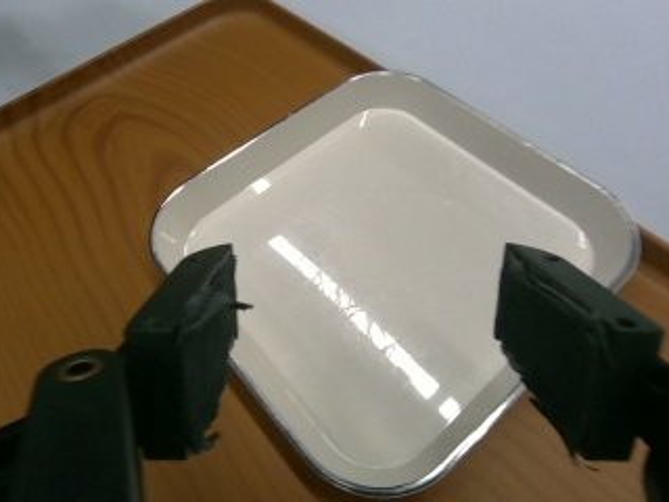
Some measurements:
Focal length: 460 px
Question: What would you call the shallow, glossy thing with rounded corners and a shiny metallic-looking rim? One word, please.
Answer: Tray

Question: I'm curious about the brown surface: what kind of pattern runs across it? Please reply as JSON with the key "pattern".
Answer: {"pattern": "wood grain"}

Question: How far back from the lens is point (x=578, y=34)? In millimetres, please.
Answer: 264 millimeters

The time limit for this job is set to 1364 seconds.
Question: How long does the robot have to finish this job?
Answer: The robot has 1364 seconds to finish the job.

Question: Of the two, point (x=176, y=358) and point (x=281, y=312), which one is farther back?
Answer: point (x=281, y=312)

Question: I need to know which of the brown wooden tray @ (x=13, y=210) and point (x=201, y=356) is farther from the camera.
Answer: the brown wooden tray @ (x=13, y=210)

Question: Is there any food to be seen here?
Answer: No, none.

